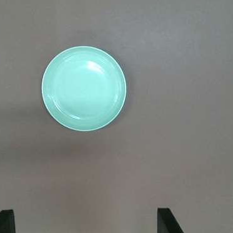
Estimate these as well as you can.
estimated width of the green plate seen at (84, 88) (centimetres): 20
